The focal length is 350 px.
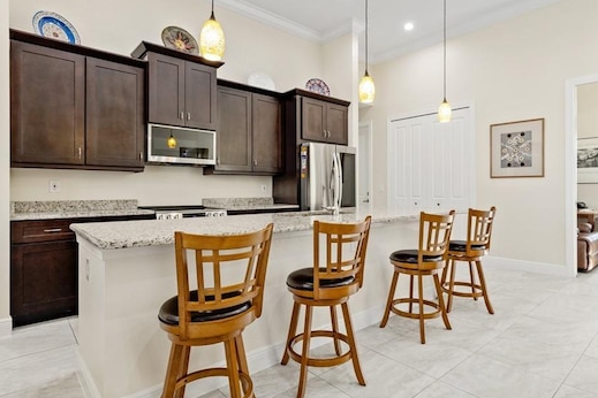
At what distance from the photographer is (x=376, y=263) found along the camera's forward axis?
2.97 m

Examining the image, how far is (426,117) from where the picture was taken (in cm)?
556

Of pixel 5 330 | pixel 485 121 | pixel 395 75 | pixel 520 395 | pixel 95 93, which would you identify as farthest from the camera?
pixel 395 75

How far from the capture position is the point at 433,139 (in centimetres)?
549

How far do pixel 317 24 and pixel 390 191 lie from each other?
3.07 metres

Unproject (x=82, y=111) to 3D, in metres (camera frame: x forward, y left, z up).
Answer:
(3.36, 2.02, 0.83)

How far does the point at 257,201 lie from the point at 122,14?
270 cm

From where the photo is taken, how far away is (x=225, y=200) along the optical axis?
465 cm

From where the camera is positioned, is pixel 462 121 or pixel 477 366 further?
pixel 462 121

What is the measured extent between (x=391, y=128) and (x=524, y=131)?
2194 mm

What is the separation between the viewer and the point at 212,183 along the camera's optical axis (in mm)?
4549

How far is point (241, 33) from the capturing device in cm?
480

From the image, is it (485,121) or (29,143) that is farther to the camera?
(485,121)

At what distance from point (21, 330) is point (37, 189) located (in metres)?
1.26

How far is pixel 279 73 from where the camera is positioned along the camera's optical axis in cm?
521

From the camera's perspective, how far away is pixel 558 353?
229 cm

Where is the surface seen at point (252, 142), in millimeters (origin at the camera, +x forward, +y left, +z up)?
(4642, 602, 765)

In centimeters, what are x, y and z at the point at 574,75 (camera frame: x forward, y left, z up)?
(401, -339, 152)

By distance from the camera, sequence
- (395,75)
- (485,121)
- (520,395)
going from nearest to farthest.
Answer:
(520,395) < (485,121) < (395,75)

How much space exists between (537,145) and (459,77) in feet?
5.11

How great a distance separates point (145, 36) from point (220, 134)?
1.35 metres

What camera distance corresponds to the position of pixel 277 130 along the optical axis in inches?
193
